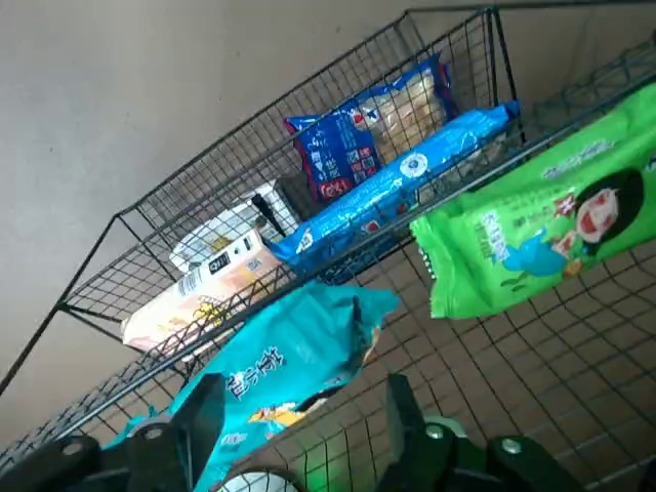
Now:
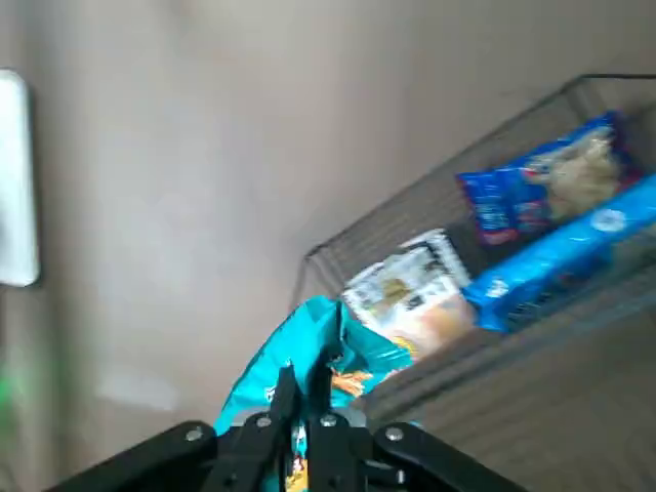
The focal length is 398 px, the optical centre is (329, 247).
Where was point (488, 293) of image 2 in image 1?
[299, 249]
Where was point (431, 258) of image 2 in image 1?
[258, 213]
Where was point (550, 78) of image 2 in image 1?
[380, 13]
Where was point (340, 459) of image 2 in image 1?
on the gripper
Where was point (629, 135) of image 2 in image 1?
[454, 81]
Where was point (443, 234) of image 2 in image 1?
[276, 185]
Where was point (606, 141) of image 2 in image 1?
[430, 85]
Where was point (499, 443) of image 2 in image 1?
[346, 393]
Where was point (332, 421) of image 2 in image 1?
on the gripper
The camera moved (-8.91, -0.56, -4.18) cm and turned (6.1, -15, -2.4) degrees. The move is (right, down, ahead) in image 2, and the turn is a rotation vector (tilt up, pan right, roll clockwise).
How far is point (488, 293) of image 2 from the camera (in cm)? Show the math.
Match in image 1: (299, 249)
Lens distortion: small
With the camera's turn undone = (299, 249) rotated by (-6.1, 15, 2.4) degrees = (403, 293)
Parallax in x = 403 − 488 = -85 px
Pixels from centre = 403 − 329 = 74 px
Depth = (focal length × move right − pixels from centre × move ahead) / parallax = (398 × (-8.91) − 74 × (-4.18)) / (-85) = (-3546.18 − (-309.32)) / (-85) = -3236.86 / (-85) = 38.1 cm
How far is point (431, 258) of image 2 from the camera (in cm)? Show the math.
Match in image 1: (258, 213)
Lens distortion: small
With the camera's turn undone = (258, 213) rotated by (-6.1, 15, 2.4) degrees = (364, 255)
Parallax in x = 364 − 431 = -67 px
Pixels from centre = 364 − 329 = 35 px
Depth = (focal length × move right − pixels from centre × move ahead) / parallax = (398 × (-8.91) − 35 × (-4.18)) / (-67) = (-3546.18 − (-146.3)) / (-67) = -3399.88 / (-67) = 50.7 cm
